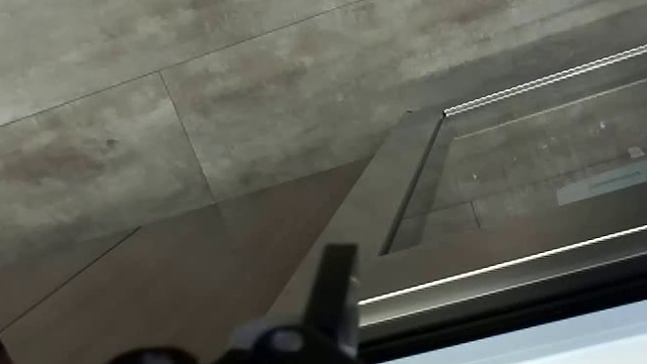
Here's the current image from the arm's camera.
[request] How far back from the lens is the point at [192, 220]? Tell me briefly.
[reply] Maybe 1272 mm.
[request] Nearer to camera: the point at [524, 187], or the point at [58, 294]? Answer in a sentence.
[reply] The point at [524, 187] is nearer.
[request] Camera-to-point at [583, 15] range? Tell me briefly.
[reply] Roughly 1145 mm from the viewpoint.
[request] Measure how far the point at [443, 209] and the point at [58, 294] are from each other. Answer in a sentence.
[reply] That's roughly 675 mm.
